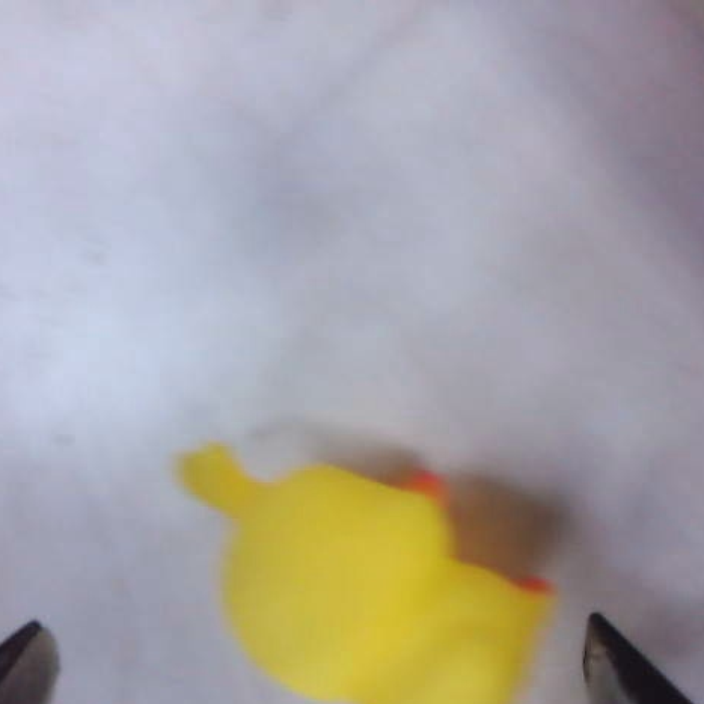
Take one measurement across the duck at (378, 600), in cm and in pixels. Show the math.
Actual size ~ 5.0 cm
Edges: (221, 572), (540, 629)
Size in pixels = sqrt((540 - 221)**2 + (629 - 572)**2) = 324 px
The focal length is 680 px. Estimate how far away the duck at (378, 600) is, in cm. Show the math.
Distance from the camera = focal length * actual size / size in pixels = 680 * 5.0 / 324 = 10.5 cm
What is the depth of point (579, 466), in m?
0.12
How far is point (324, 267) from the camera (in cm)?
13.9
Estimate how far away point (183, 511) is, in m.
0.14
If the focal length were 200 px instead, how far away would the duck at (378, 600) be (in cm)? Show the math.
Distance from the camera = focal length * actual size / size in pixels = 200 * 5.0 / 324 = 3.1 cm
